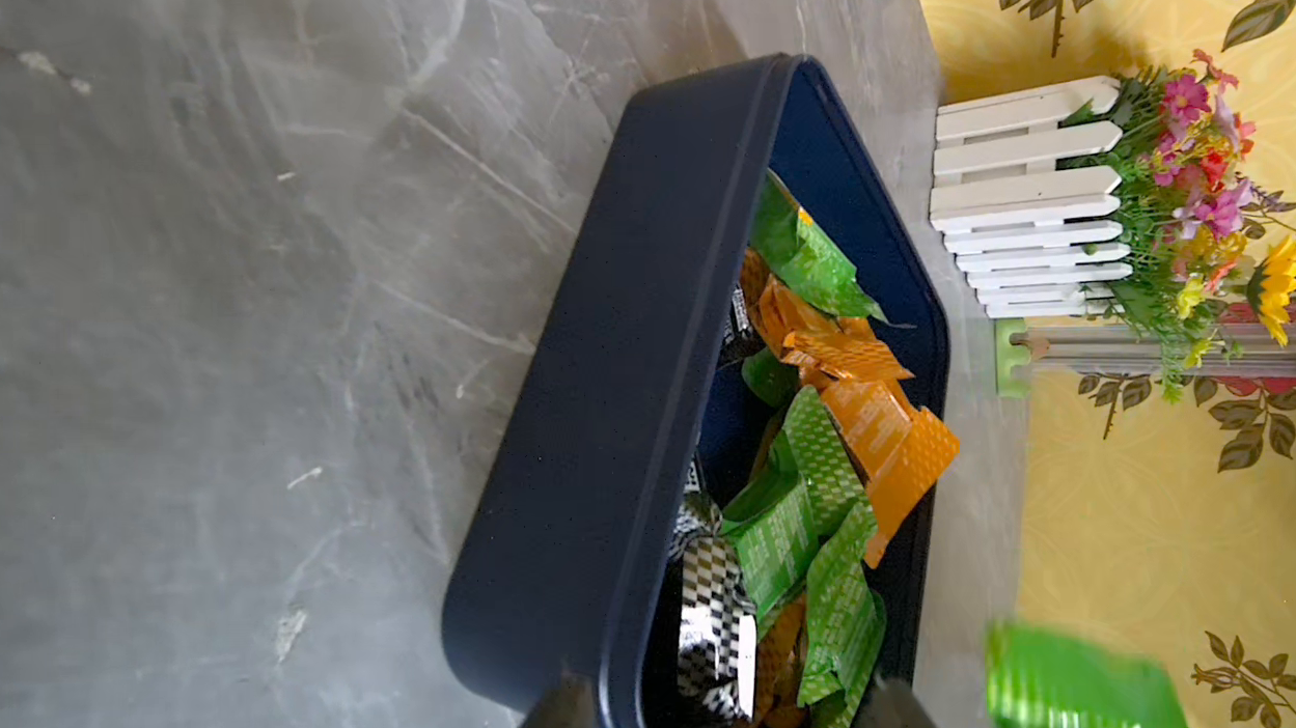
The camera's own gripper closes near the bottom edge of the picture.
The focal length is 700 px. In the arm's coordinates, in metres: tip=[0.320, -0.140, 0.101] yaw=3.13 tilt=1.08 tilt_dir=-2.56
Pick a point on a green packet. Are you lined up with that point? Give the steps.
Green packet: pixel (790, 239)
Where the gripper would land if lowered vertically: (333, 591)
Offset right in the image ≈ 0.140 m
Offset up in the image ≈ 0.087 m
Image right, in the arm's axes = (cos(yaw), sin(yaw)) = (cos(3.13), sin(3.13)) = (-1.000, 0.012)
Image up, in the arm's axes = (-sin(yaw), cos(yaw)) = (-0.012, -1.000)
Move = offset right × image right + offset up × image up = 0.140 × (-1.000, 0.012) + 0.087 × (-0.012, -1.000) = (-0.141, -0.085) m
Goal = tip + move = (0.320, -0.140) + (-0.141, -0.085) = (0.179, -0.225) m
Length of the move = √((-0.141)² + (-0.085)²) = 0.165 m
Lined up (within 0.02 m)? 0.165 ≥ 0.02, so no
